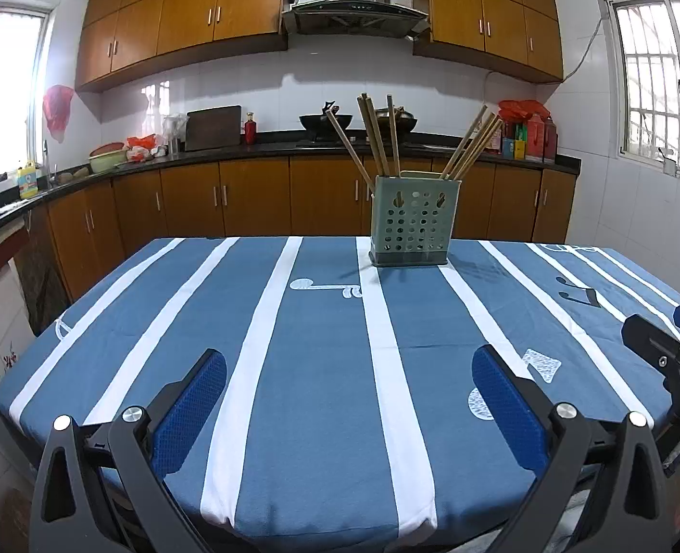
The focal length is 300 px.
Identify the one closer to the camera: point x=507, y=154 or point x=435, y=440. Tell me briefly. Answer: Closer: point x=435, y=440
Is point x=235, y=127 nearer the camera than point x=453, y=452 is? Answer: no
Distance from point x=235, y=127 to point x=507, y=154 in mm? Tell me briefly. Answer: Roughly 1999 mm in a straight line.
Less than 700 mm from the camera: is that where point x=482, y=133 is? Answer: yes
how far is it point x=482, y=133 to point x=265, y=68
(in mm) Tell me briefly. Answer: About 1941 mm apart.
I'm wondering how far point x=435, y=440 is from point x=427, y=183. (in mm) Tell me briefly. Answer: Close to 348 mm.
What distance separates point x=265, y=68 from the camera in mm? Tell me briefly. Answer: Roughly 1658 mm.
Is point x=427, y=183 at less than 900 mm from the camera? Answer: yes
